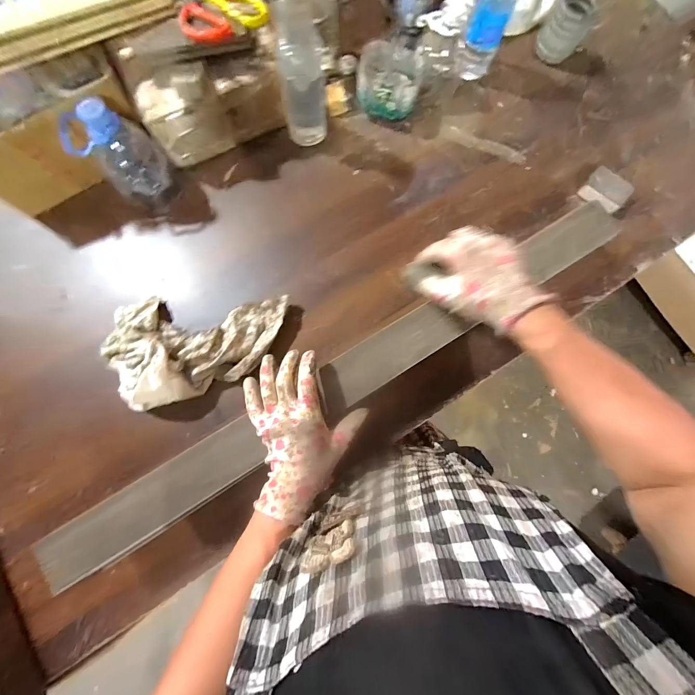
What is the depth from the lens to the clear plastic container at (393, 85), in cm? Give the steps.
Edge pixels: (389, 40), (389, 120)
Physical size parallel to the image plane ≈ 14.0 cm
Apparent size = 120 - 40 = 80 px
Focal length ≈ 300 px
Distance from the camera = focal length * physical size / apparent size = 300 * 14.0 / 80 = 52.5 cm
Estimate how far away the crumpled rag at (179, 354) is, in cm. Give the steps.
Edge pixels: (100, 355), (289, 301)
Physical size parallel to the image plane ≈ 28.6 cm
Apparent size = sqrt((289 - 100)^2 + (355 - 301)^2) = 197 px
Distance from the camera = focal length * physical size / apparent size = 300 * 28.6 / 197 = 43.6 cm
